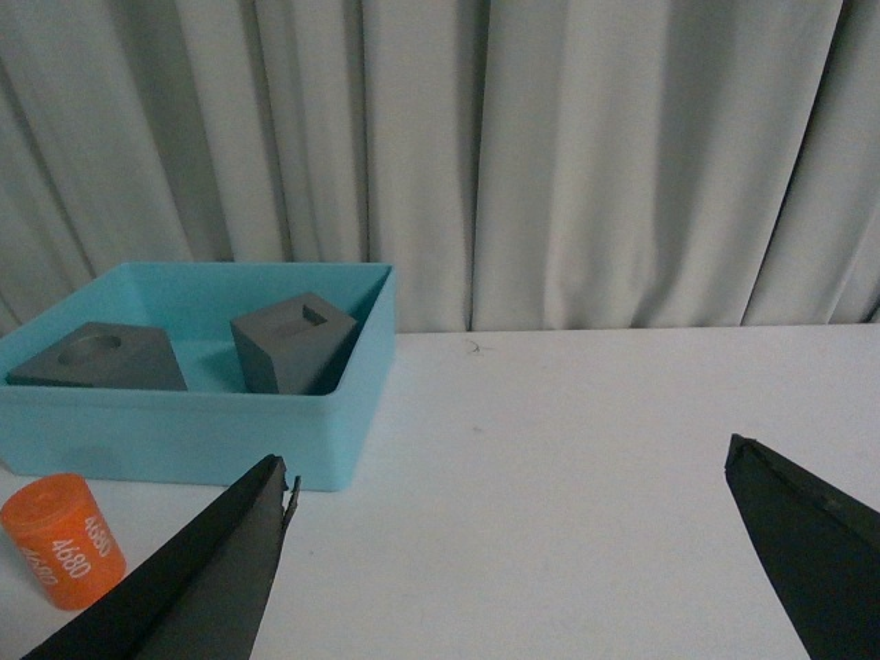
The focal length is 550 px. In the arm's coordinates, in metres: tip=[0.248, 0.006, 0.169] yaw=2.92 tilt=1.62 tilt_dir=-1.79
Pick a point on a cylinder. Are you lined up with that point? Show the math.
Cylinder: pixel (61, 541)
Going straight down, the gripper lands: below the image
Gap right in the image ≈ -0.249 m
Gap up in the image ≈ 0.157 m
Image right, in the arm's axes = (cos(yaw), sin(yaw)) = (cos(2.92), sin(2.92)) = (-0.976, 0.220)
Image up, in the arm's axes = (-sin(yaw), cos(yaw)) = (-0.220, -0.976)
Move = gap right · image right + gap up · image up = -0.249 · (-0.976, 0.220) + 0.157 · (-0.220, -0.976) = (0.208, -0.208) m
Target = tip + move = (0.248, 0.006) + (0.208, -0.208) = (0.456, -0.202) m
Distance to move = √(0.208² + (-0.208)²) = 0.294 m
Lined up (within 0.02 m)? 0.294 ≥ 0.02, so no
